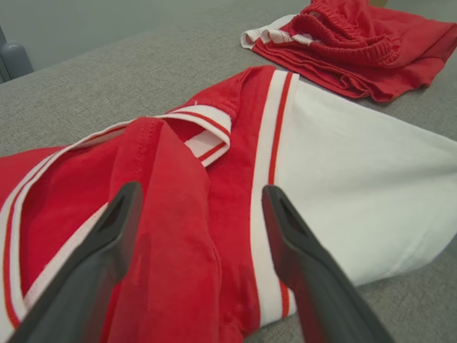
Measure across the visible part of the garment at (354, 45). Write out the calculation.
Physical size ≈ 15.5 cm
Edge pixels: (275, 21), (438, 71)
Apparent size = sqrt((438 - 275)^2 + (71 - 21)^2) = 170 px
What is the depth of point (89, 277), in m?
0.072
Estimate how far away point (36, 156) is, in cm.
17.7
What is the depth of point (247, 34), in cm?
27.7
